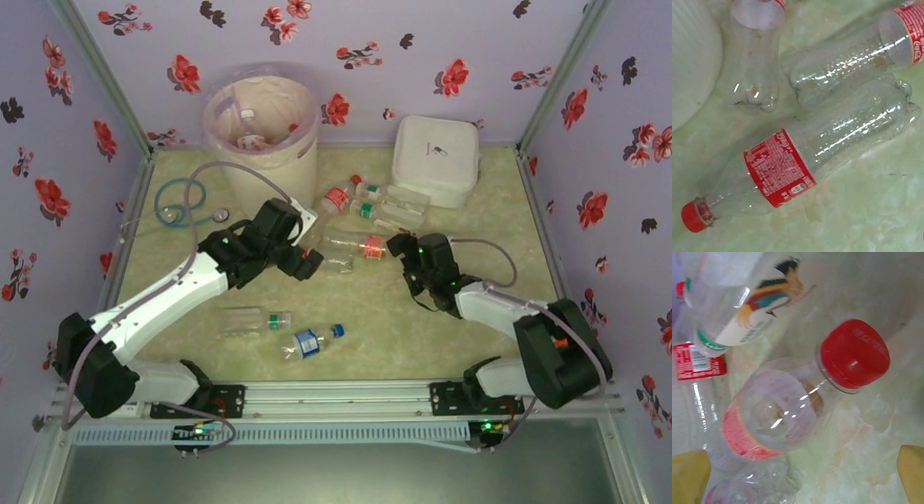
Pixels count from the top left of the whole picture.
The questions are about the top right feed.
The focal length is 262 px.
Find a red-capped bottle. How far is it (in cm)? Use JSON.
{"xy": [781, 169], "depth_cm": 22.4}
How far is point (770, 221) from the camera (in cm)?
27.5
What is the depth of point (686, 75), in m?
0.274
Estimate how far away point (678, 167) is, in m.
0.306
